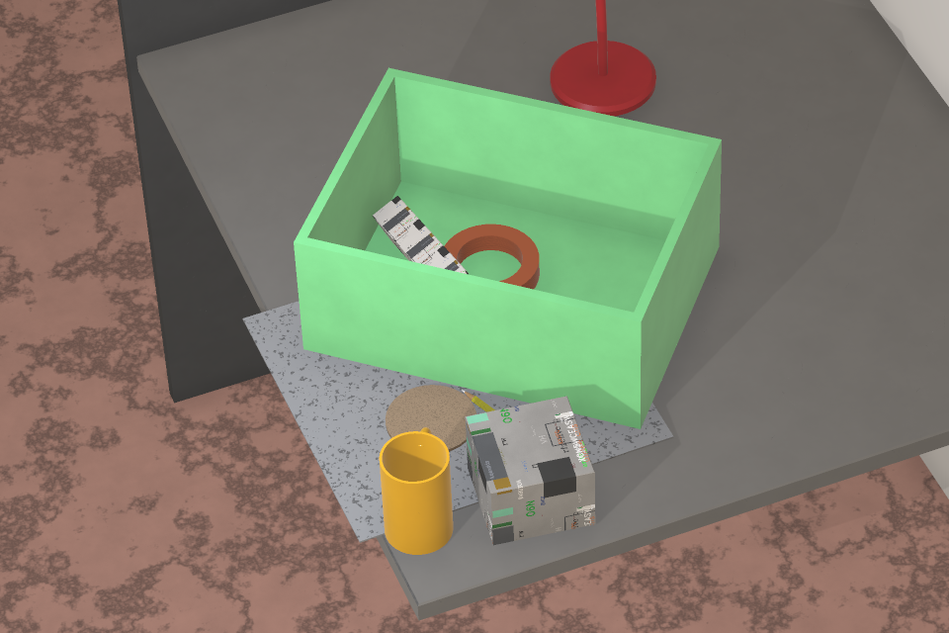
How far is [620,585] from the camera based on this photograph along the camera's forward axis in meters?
4.668

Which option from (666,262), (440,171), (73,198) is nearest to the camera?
(666,262)

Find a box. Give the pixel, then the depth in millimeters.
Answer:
(530,470), 3857 millimeters

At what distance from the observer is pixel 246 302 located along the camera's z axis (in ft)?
15.869

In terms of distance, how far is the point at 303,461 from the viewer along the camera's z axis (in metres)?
4.834

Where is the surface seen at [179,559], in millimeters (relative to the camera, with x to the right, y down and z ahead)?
(-384, 316, 4721)

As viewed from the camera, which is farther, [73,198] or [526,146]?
[73,198]

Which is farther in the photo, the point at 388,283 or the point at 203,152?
the point at 203,152

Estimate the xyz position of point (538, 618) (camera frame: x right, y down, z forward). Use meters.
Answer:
(0.081, 0.386, 4.634)

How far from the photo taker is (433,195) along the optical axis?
4.274 metres

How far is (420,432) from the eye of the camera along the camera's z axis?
385.9 cm

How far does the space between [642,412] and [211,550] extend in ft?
3.036

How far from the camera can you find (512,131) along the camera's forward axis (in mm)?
4169

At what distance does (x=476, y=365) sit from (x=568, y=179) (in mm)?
290

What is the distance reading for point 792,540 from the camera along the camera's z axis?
471.2 cm

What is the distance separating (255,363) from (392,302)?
949 mm

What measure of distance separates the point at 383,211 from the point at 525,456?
449 millimetres

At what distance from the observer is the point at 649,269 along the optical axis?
417.7cm
